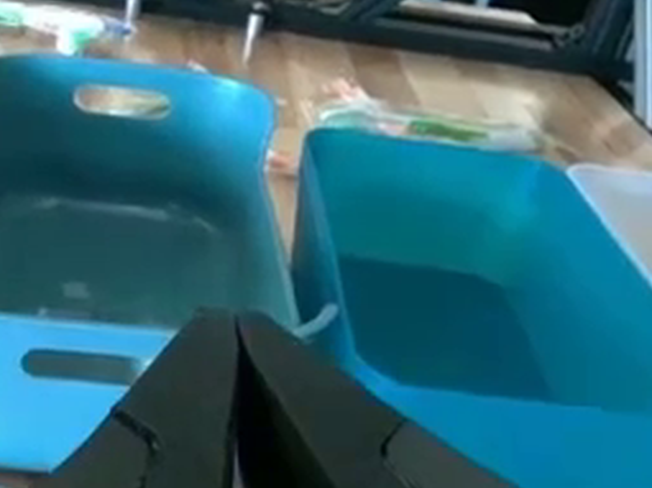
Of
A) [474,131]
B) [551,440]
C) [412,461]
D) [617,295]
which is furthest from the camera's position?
[474,131]

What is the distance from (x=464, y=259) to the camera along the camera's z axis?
0.457 m

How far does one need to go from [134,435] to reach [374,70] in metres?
0.666

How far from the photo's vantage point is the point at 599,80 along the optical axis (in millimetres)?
804

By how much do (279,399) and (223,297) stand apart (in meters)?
0.310

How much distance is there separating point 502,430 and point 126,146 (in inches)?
9.30

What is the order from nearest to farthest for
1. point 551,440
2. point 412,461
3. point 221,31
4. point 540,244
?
point 412,461 < point 551,440 < point 540,244 < point 221,31

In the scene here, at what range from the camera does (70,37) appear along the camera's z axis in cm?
62.6

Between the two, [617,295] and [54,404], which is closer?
[54,404]

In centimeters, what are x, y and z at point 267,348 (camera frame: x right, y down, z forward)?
(-0.7, 1.2, 9.3)

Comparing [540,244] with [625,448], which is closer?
[625,448]

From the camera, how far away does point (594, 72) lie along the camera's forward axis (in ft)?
2.637

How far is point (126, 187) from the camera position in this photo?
0.429 metres

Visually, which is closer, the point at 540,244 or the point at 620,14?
the point at 540,244

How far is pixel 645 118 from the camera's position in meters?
0.727

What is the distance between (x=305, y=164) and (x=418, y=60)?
402 mm

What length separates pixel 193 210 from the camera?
43.5 centimetres

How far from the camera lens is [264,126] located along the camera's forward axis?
1.325 ft

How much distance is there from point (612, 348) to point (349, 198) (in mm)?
139

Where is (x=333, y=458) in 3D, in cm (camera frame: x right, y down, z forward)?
(0.0, 1.7, 6.9)

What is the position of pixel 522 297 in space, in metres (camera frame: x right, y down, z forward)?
(0.094, 0.026, 0.437)

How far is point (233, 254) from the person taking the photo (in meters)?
0.412

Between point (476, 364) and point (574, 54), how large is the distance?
1.589ft
